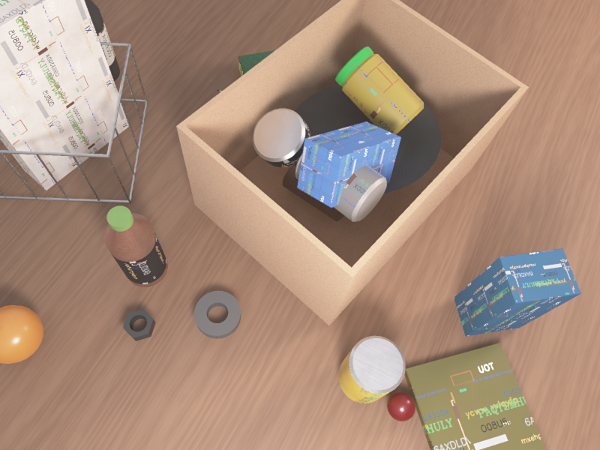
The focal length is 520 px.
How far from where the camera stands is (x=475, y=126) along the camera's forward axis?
860 millimetres

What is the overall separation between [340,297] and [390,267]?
19.9 cm

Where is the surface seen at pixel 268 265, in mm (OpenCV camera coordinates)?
(-48, 62, 808)

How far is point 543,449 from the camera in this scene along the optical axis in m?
0.73

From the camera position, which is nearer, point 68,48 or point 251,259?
point 68,48

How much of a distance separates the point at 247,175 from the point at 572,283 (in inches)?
20.61

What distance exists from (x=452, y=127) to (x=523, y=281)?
337 mm

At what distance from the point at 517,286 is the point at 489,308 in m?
0.07

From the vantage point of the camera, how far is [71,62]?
0.73m

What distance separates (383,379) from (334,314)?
0.12 m

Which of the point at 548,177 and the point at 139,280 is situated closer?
the point at 139,280

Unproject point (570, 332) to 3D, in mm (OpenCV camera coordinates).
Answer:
(429, 171, 825)

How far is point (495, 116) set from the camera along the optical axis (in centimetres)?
72.1

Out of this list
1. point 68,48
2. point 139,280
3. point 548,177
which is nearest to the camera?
point 68,48

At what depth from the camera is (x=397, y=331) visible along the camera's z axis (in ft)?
2.64

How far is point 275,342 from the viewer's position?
784mm

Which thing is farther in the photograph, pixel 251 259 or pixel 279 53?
pixel 251 259

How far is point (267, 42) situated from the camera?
3.413 ft

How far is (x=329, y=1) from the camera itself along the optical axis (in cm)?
110.2

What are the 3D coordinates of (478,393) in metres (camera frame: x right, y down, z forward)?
(0.261, 0.245, 0.758)

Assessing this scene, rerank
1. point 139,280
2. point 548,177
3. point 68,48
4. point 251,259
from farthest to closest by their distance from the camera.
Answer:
point 548,177 → point 251,259 → point 139,280 → point 68,48

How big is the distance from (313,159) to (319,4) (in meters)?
0.56

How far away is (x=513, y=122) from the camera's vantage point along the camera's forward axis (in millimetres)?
998
